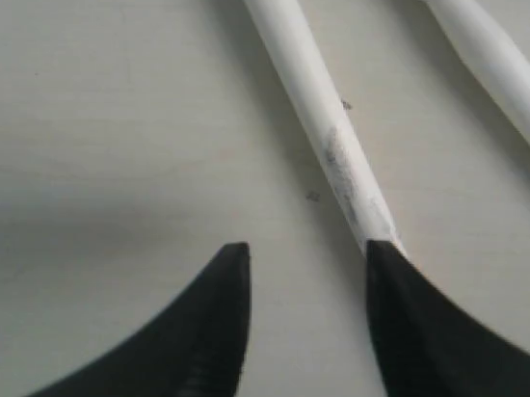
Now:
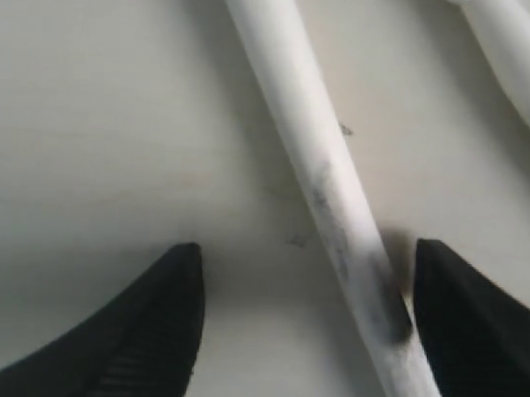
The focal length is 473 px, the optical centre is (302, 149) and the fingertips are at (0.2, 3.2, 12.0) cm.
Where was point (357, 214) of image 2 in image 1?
[359, 168]
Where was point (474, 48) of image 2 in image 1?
[440, 33]
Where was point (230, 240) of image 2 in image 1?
[261, 199]
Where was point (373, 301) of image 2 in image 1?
[375, 233]
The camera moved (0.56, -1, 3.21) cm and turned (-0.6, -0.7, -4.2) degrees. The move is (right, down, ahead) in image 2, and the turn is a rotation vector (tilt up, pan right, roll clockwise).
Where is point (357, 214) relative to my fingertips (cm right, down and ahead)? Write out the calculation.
In image 1: (359, 168)
Lens distortion: small
With the camera's turn undone = (359, 168) rotated by (0.6, 0.7, 4.2) degrees = (363, 167)
Parallax in y = 167 - 214 = -47 px
Pixels from centre = 167 - 149 = 18 px
Depth = (focal length · move down - pixels from centre · move ahead) / parallax = (473 · (-1) - 18 · 3.21) / (-47) = (-473 - 57.78) / (-47) = -530.78 / (-47) = 11.3 cm
Right of the camera = (x - centre x) · depth / focal length = (357 - 302) · 11.3 / 473 = 1.3 cm
Down from the camera = (y - centre y) · depth / focal length = (214 - 149) · 11.3 / 473 = 1.6 cm
From the fingertips = (right, down, depth) - fingertips = (1.3, 1.6, 11.3) - (0.2, 3.2, 12.0) = (1.1, -1.6, -0.7) cm
Between the fingers? maybe
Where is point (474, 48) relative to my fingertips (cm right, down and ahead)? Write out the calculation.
In image 1: (440, 33)
Lens distortion: small
With the camera's turn undone = (440, 33) rotated by (0.6, 0.7, 4.2) degrees = (455, 38)
Parallax in x = 455 - 474 = -19 px
Pixels from centre = 455 - 302 = 153 px
Depth = (focal length · move right - pixels from centre · move ahead) / parallax = (473 · 0.56 - 153 · 3.21) / (-19) = (264.88 - 491.13) / (-19) = -226.25 / (-19) = 11.9 cm
Right of the camera = (x - centre x) · depth / focal length = (474 - 302) · 11.9 / 473 = 4.3 cm
Down from the camera = (y - centre y) · depth / focal length = (48 - 149) · 11.9 / 473 = -2.5 cm
From the fingertips = (right, down, depth) - fingertips = (4.3, -2.5, 11.9) - (0.2, 3.2, 12.0) = (4.1, -5.7, -0.1) cm
Between the fingers? no
